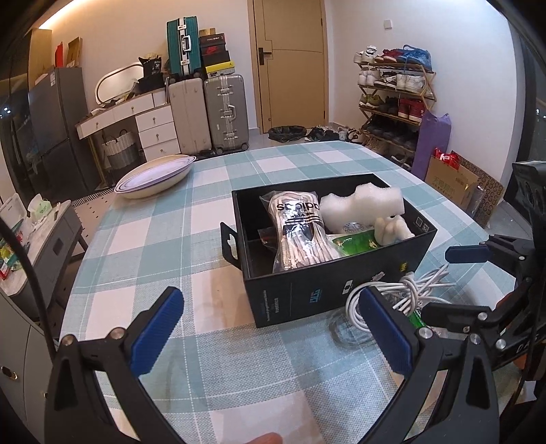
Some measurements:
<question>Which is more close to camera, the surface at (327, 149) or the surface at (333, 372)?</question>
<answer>The surface at (333, 372).</answer>
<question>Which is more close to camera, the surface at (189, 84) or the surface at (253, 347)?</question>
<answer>The surface at (253, 347).</answer>
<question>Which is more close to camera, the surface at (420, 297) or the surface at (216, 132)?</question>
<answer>The surface at (420, 297).</answer>
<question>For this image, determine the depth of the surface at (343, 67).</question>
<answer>178.4 centimeters.</answer>
